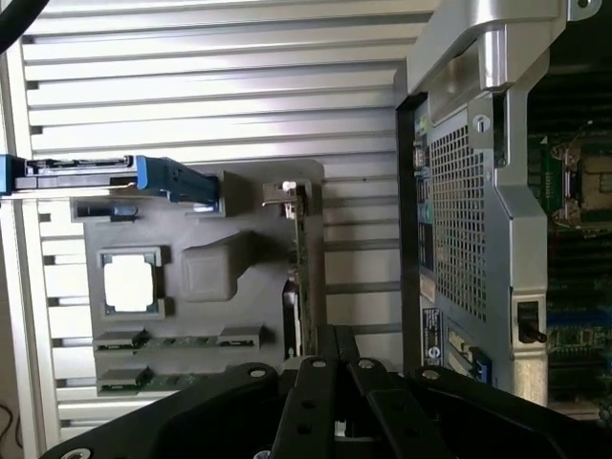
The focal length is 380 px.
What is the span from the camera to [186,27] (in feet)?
1.091

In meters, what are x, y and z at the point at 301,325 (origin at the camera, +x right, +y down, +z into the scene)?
(-0.003, 0.065, 0.267)

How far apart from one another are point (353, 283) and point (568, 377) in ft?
0.673

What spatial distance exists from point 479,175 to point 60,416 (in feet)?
1.376

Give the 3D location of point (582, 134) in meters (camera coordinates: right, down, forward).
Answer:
(0.234, -0.084, 0.314)

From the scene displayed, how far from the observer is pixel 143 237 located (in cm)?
34.0

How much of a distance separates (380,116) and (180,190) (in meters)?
0.199

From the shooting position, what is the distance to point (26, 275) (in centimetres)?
35.1

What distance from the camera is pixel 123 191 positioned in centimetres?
19.1

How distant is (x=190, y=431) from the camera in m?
0.087

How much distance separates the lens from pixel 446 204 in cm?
25.7

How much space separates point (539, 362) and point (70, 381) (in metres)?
0.391

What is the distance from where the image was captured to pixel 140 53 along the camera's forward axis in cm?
33.6

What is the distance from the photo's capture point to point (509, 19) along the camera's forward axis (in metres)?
0.166

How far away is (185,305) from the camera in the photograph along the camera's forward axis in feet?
1.124

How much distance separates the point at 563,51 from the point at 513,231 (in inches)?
7.51

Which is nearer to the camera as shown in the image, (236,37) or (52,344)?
(236,37)

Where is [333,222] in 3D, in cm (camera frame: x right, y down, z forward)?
(2.5, -1.1, 34.4)

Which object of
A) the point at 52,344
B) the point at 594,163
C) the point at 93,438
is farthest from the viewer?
the point at 52,344

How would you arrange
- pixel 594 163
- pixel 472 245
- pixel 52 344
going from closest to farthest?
pixel 472 245 < pixel 594 163 < pixel 52 344

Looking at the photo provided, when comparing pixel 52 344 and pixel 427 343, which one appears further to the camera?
pixel 52 344

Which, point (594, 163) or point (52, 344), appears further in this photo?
point (52, 344)

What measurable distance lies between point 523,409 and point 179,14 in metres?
0.377
